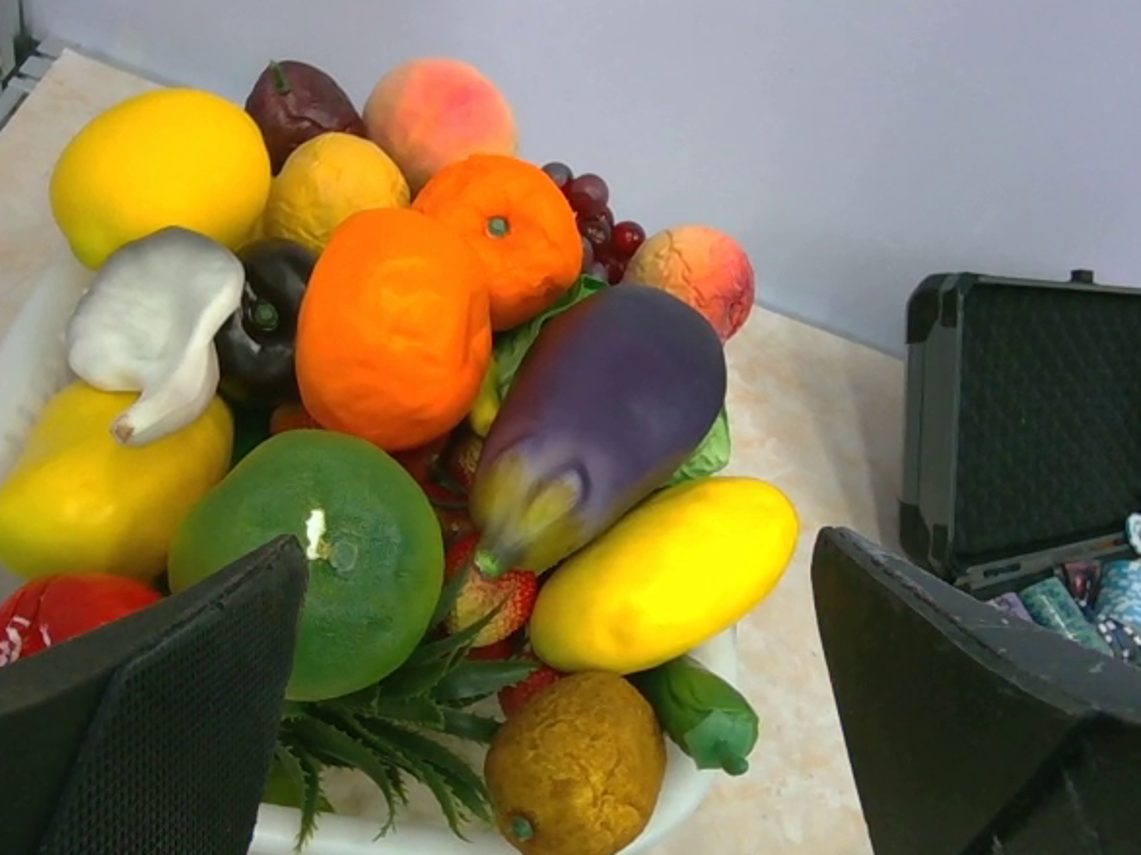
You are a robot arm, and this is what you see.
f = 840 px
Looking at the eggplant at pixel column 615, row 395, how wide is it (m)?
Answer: Roughly 0.062 m.
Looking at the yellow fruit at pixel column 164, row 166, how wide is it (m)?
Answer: Roughly 0.077 m.
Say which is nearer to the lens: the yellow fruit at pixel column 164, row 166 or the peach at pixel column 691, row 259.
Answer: The yellow fruit, it seems.
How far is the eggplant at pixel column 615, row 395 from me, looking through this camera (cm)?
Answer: About 28.3 cm from the camera.
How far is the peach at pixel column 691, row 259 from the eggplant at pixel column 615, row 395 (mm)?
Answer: It's about 140 mm.
